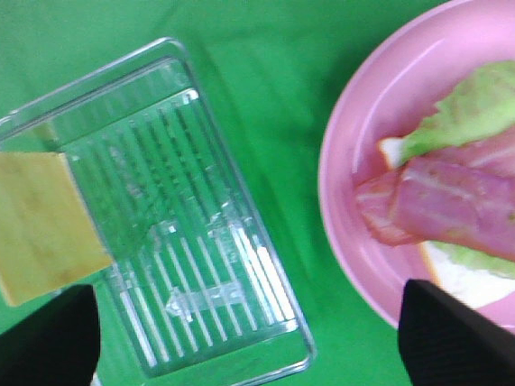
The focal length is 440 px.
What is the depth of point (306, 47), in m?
0.281
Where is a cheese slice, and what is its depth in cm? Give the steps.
Location: (22, 202)
Edges: (0, 152), (61, 287)
Size in the image = √((61 - 0)² + (287 - 152)²) = 148 px
Physical size ≈ 8.8 cm
Depth = focal length · physical size / size in the image = 440 · 8.8 / 148 = 26.2 cm
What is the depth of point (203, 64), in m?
0.292
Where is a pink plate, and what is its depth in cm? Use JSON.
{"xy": [415, 68], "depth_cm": 26.1}
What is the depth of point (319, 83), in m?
0.280
